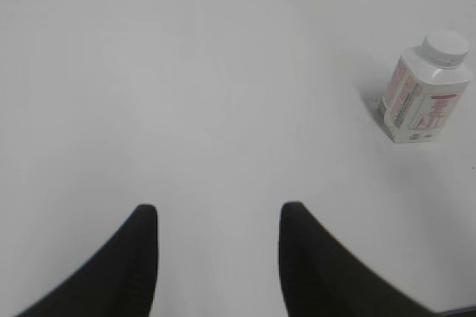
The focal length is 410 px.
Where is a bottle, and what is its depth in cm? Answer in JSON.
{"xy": [422, 101], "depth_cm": 36.9}
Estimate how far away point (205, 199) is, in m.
0.375
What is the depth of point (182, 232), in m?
0.354
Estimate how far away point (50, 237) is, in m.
0.351
